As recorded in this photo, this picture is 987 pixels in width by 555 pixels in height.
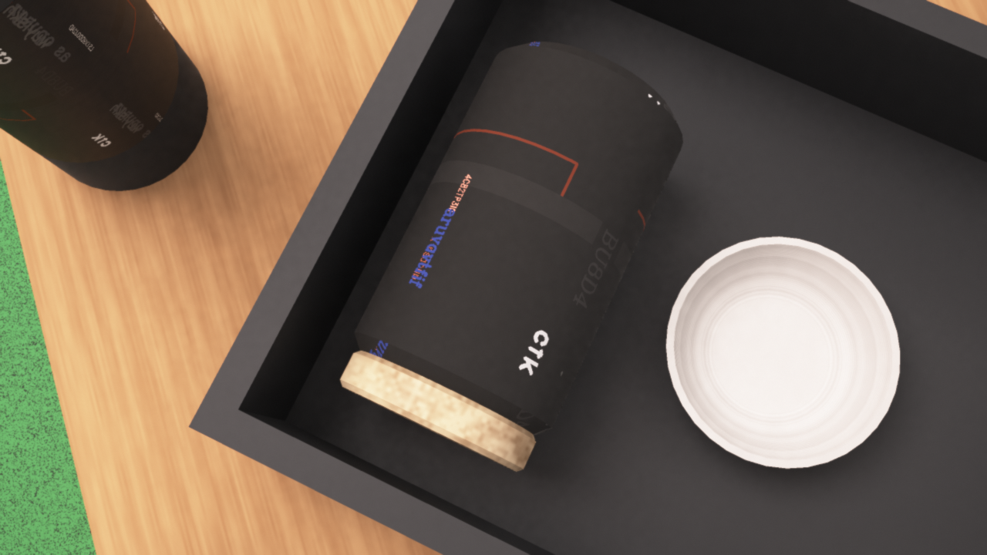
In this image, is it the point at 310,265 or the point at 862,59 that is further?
the point at 862,59

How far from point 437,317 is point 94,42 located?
150mm

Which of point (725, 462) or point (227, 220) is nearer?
point (725, 462)

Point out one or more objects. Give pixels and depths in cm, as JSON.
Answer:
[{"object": "jar", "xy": [516, 250], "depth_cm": 32.7}]

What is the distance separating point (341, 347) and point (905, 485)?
0.795 feet

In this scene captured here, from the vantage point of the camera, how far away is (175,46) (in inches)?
15.53

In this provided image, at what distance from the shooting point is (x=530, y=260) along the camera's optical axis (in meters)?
0.327

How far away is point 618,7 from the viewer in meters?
0.435

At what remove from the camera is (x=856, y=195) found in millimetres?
416

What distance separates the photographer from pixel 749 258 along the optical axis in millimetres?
394

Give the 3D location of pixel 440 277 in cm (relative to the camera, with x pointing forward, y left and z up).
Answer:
(32.9, 1.8, 0.0)

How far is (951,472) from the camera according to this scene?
1.284ft

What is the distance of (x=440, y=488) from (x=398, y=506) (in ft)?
0.239

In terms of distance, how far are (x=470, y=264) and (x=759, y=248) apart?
0.440 ft

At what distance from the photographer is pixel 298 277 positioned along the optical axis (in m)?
0.337

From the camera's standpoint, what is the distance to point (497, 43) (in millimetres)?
432

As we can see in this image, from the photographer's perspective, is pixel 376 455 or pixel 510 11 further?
pixel 510 11

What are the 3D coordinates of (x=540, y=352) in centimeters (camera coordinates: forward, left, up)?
(32.9, -1.7, -2.6)
